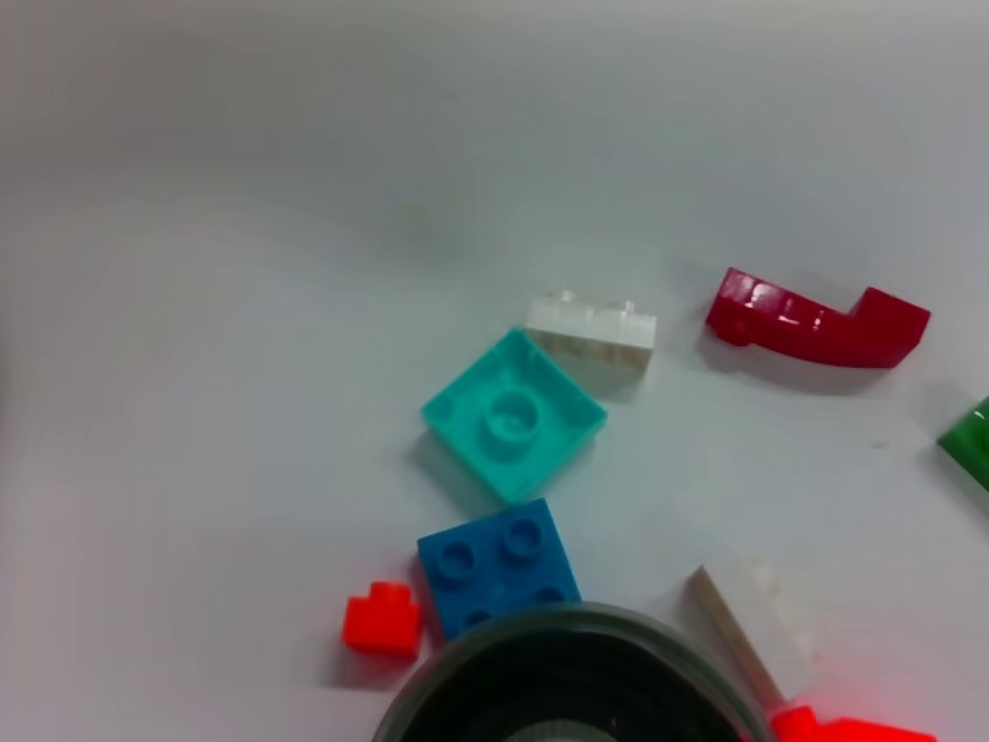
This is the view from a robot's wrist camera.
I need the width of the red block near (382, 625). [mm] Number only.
16

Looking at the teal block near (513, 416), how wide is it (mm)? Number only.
31

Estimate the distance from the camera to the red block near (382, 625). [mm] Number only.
200

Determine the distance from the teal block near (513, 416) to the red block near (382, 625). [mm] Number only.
56

